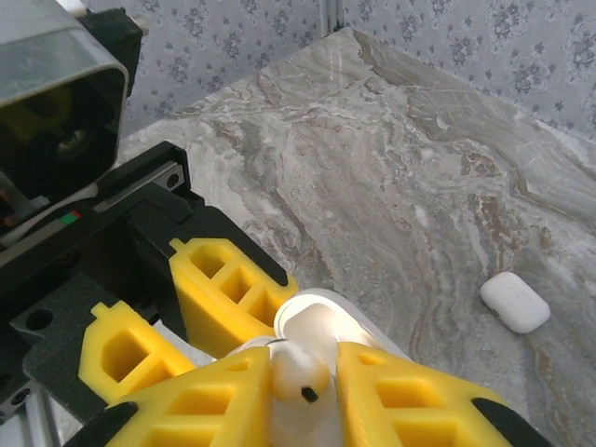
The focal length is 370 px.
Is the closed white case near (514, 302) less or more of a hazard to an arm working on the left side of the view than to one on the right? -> Less
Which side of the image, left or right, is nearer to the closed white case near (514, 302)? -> Right
